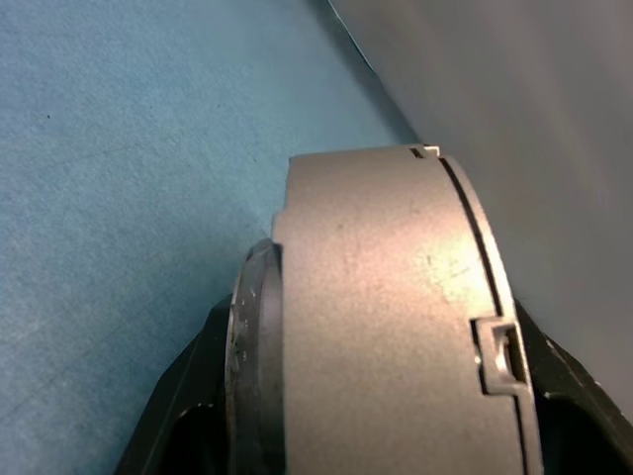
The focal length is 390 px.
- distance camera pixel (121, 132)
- Pixel (121, 132) sits about 12.0 cm away.
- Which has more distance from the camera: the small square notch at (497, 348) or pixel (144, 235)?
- Pixel (144, 235) is deeper.
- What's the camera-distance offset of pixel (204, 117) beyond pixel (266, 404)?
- 9.3 cm farther.
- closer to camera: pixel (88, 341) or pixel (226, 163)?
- The nearer one is pixel (88, 341).
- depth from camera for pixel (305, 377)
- I'd say 5.9 cm.
